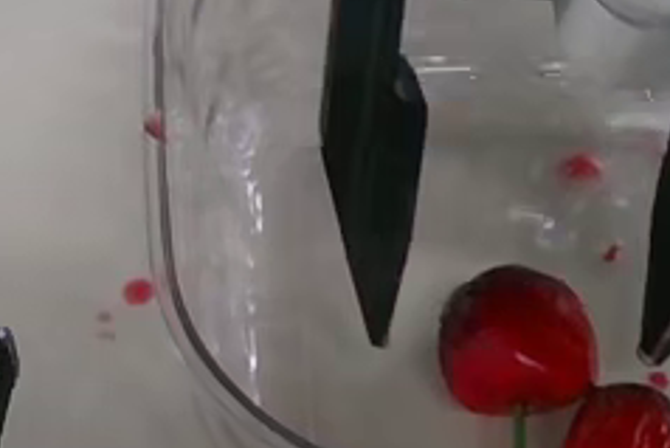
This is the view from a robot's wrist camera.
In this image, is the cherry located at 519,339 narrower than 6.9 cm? yes
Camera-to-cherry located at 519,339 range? ~21.1 cm
